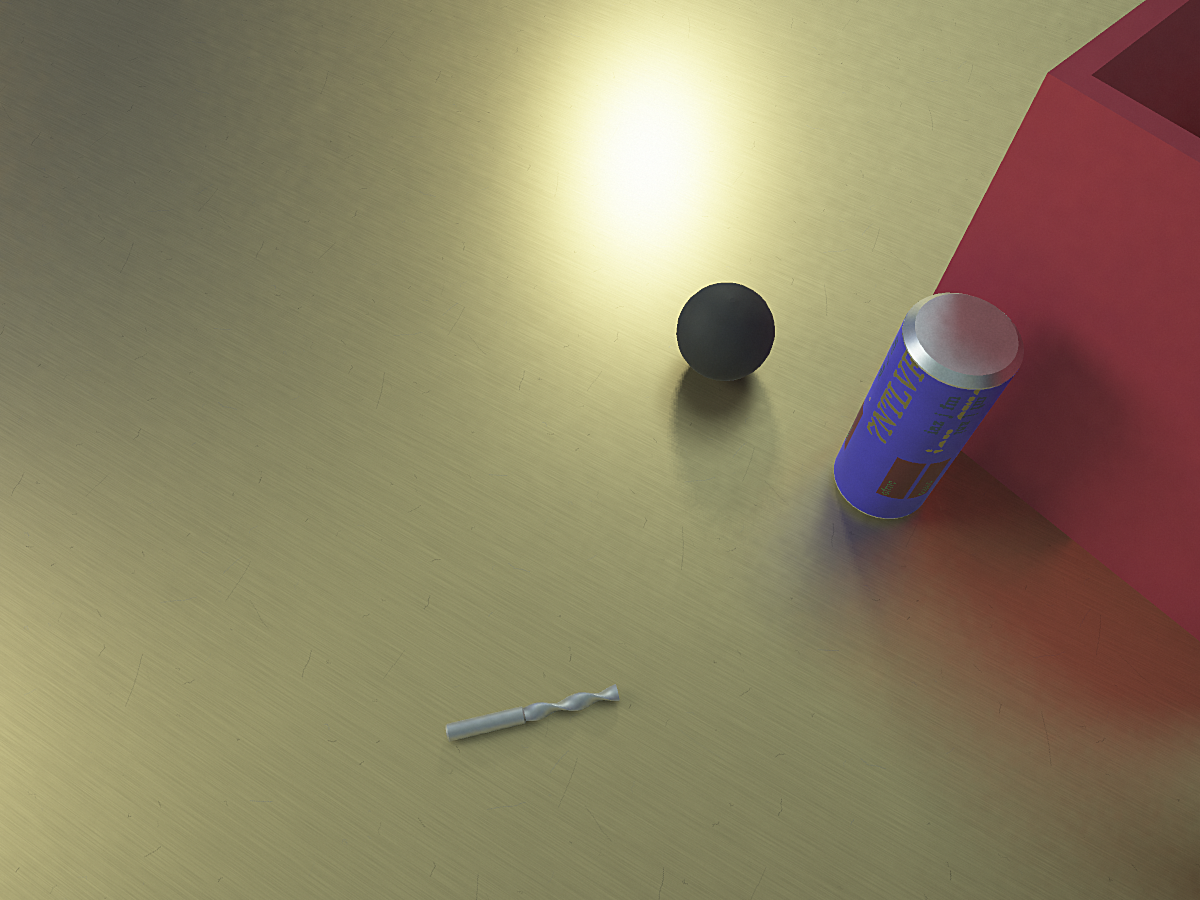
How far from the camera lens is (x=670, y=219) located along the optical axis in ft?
2.023

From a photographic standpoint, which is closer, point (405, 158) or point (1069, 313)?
point (1069, 313)

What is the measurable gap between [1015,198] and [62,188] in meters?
0.587

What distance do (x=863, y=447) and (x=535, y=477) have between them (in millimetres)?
177

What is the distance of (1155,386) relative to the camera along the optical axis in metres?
0.407

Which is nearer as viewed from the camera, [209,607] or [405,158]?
[209,607]

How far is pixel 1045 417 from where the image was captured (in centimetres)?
46.6

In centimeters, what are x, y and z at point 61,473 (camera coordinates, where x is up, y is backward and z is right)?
(-1.3, -50.8, -29.7)

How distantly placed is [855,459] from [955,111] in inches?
13.71

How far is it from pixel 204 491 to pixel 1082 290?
0.451 metres

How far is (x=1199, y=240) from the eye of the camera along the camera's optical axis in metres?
0.354

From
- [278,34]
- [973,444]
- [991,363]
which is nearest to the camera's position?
[991,363]

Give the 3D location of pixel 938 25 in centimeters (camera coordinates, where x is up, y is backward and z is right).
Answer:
(33.7, -73.1, 26.9)

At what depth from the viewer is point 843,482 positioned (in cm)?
50.2

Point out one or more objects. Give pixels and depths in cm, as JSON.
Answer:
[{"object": "can", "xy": [926, 402], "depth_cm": 41.0}]

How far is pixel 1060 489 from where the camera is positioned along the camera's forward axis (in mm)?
488

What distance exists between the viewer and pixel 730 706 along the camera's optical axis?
1.482 ft

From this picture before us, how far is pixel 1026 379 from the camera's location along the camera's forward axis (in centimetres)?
46.1
